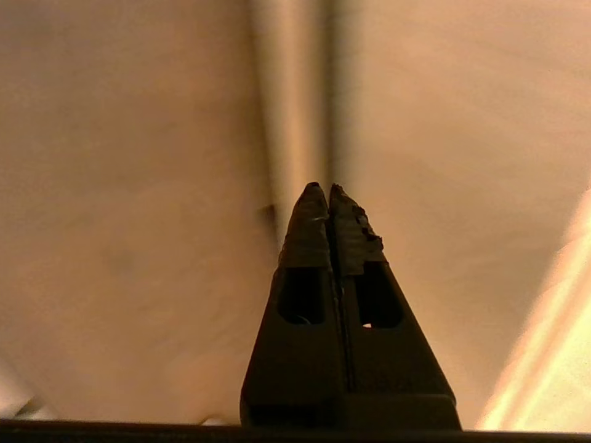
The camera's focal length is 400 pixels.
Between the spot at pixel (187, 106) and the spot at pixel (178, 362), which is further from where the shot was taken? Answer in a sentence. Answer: Between the spot at pixel (187, 106) and the spot at pixel (178, 362), the one that lies farther from the camera is the spot at pixel (178, 362).
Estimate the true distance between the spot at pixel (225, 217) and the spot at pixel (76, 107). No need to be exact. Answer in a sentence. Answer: Measured point to point, the spot at pixel (225, 217) and the spot at pixel (76, 107) are 234 mm apart.
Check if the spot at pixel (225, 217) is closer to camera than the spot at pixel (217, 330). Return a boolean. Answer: true
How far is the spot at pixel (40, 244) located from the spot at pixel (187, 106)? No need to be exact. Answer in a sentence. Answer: The distance from the spot at pixel (40, 244) to the spot at pixel (187, 106) is 254 mm.
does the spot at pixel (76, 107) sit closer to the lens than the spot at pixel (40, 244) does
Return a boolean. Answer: true
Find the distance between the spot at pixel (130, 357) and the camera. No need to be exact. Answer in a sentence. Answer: The spot at pixel (130, 357) has a depth from the camera of 655 mm.
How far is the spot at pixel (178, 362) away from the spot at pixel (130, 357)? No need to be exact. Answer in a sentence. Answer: The vector from the spot at pixel (178, 362) to the spot at pixel (130, 357) has a length of 87 mm.
